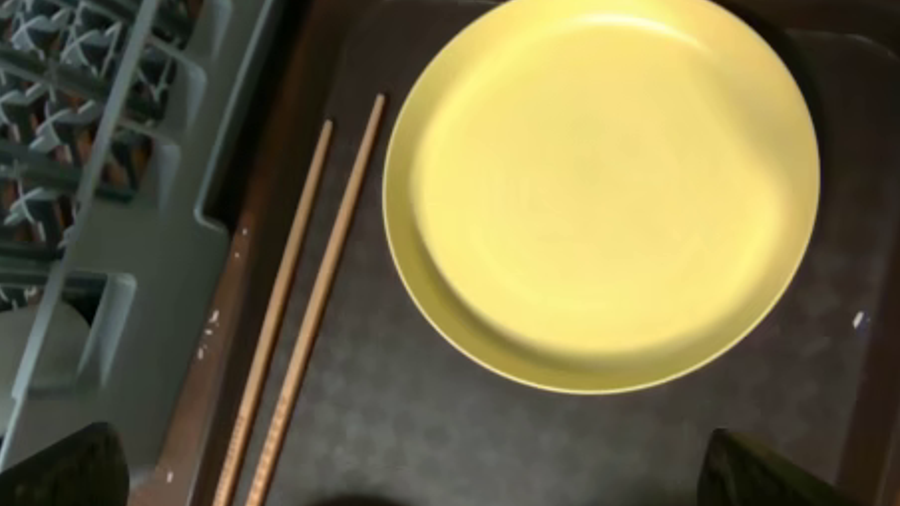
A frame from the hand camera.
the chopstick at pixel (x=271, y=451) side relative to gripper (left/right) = Left.
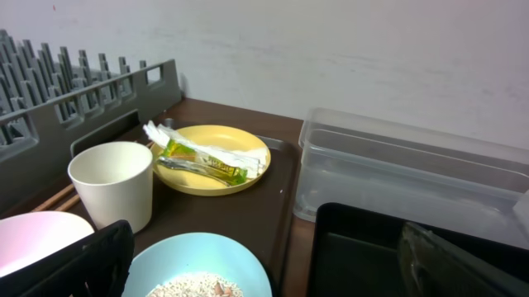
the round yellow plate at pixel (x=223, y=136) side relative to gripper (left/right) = Left.
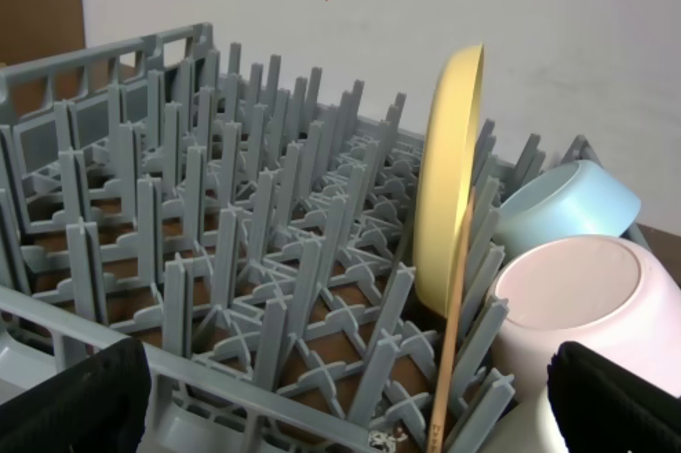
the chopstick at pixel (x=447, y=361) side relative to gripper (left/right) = Right.
